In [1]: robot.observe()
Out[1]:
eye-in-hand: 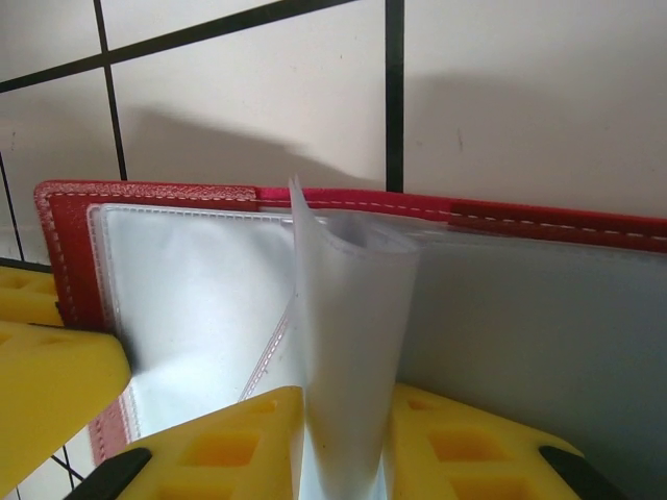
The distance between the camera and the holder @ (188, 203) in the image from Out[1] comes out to 97 mm.
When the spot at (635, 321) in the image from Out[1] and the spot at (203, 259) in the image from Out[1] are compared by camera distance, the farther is the spot at (203, 259) in the image from Out[1].
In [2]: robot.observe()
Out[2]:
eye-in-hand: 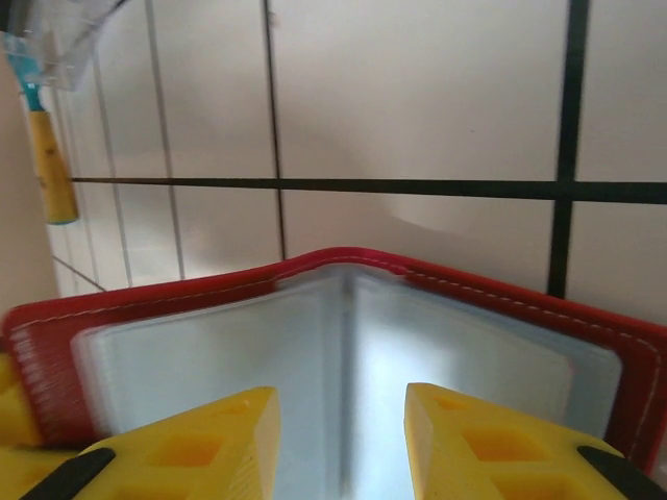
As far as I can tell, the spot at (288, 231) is 157 mm from the camera.
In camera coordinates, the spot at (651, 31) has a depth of 71 mm.
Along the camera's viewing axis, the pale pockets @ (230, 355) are 109 mm out.
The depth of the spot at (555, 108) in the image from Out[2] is 84 mm.
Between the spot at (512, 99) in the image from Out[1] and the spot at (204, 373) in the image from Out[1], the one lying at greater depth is the spot at (204, 373) in the image from Out[1].
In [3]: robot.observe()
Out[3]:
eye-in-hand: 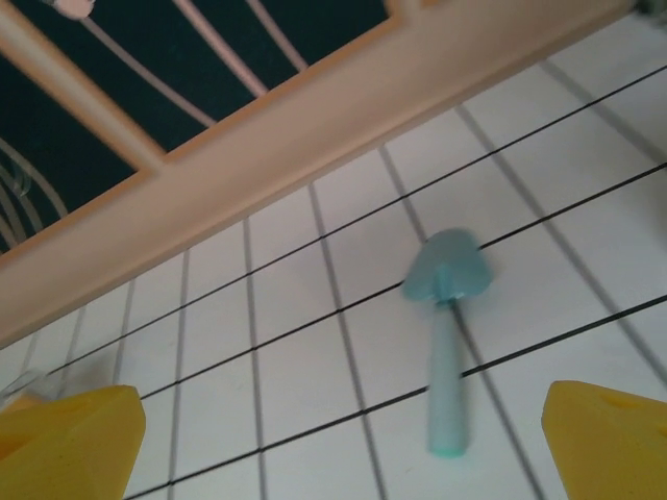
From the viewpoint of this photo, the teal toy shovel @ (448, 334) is 311 mm away.
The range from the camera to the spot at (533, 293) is 322 mm.
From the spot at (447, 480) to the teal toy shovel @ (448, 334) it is 100 mm.
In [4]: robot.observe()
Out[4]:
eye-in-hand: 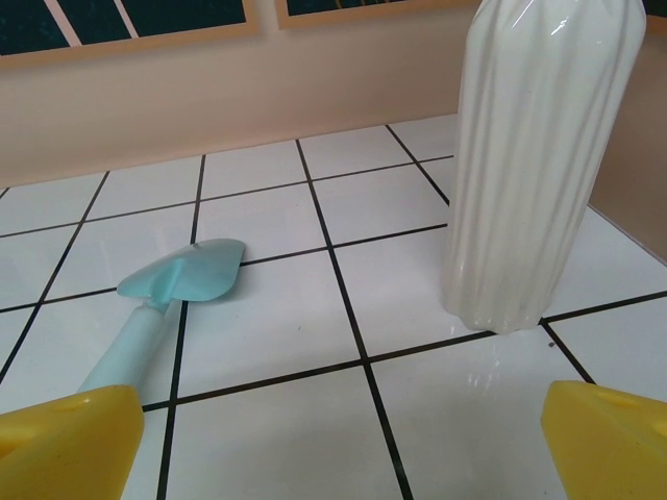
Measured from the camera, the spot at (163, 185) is 392 mm away.
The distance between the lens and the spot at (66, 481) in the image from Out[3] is 69 mm.
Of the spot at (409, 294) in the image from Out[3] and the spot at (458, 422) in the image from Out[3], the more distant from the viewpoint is the spot at (409, 294) in the image from Out[3].
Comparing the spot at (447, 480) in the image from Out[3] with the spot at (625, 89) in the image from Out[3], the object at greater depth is the spot at (625, 89) in the image from Out[3].
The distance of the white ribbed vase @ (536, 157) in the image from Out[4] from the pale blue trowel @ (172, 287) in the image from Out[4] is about 196 mm.
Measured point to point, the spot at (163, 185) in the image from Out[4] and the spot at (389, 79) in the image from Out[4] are 270 mm apart.
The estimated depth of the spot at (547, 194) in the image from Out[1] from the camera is 70 mm.
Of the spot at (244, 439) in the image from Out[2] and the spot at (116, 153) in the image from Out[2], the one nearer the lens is the spot at (244, 439) in the image from Out[2].
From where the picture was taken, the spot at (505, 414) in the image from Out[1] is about 81 mm away.
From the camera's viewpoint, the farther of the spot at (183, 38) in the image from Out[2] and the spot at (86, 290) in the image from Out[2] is the spot at (86, 290) in the image from Out[2].
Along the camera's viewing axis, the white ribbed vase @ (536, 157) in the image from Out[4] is 157 mm out.
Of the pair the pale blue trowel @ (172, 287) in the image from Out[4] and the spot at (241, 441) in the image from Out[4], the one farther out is the pale blue trowel @ (172, 287) in the image from Out[4].
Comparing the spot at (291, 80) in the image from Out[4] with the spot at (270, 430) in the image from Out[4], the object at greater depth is the spot at (291, 80) in the image from Out[4].
